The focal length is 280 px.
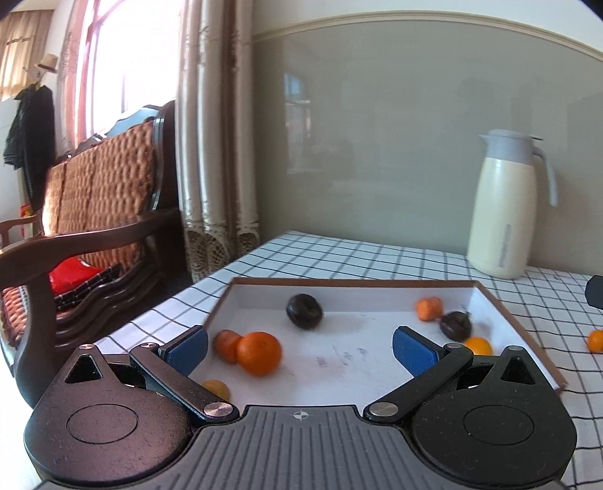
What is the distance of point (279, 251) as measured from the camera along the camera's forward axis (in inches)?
22.77

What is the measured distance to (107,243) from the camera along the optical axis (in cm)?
52.5

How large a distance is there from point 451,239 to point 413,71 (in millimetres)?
386

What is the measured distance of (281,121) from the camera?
651mm

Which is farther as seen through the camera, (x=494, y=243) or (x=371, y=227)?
(x=371, y=227)

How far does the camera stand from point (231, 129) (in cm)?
61.7

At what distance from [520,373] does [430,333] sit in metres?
0.251

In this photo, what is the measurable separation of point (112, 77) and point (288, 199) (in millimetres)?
1371

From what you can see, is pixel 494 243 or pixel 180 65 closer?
pixel 494 243

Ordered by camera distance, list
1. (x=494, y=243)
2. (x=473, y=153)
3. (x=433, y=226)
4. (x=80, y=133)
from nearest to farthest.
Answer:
(x=494, y=243) → (x=473, y=153) → (x=433, y=226) → (x=80, y=133)

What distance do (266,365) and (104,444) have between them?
0.211 metres

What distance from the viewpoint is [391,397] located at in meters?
0.065

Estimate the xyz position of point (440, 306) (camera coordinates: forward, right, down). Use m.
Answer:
(0.322, 0.177, 0.059)

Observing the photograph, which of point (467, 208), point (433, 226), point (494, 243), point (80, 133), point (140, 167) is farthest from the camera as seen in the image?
point (80, 133)

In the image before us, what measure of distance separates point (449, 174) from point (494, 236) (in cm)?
17.8

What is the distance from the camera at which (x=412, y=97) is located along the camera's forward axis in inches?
19.71

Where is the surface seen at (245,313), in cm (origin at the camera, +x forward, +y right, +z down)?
(34.8, -7.0, 6.9)

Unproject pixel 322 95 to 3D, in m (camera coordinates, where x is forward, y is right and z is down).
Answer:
(0.584, 0.052, -0.388)

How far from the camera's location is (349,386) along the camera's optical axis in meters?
0.237

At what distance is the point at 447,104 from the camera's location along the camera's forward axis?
0.471 metres

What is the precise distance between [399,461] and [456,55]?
2.258 feet

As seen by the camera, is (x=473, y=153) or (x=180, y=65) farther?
(x=180, y=65)

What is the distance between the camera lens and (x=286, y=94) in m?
0.620
